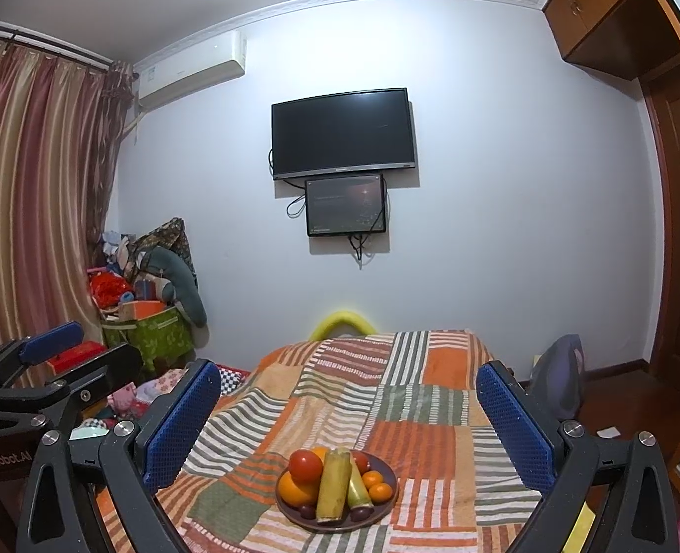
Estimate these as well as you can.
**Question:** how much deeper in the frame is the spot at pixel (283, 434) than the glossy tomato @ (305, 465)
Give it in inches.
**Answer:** 7.8

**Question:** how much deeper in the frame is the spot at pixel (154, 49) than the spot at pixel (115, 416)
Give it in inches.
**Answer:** 26.6

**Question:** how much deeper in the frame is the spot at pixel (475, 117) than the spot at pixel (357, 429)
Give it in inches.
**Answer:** 29.9

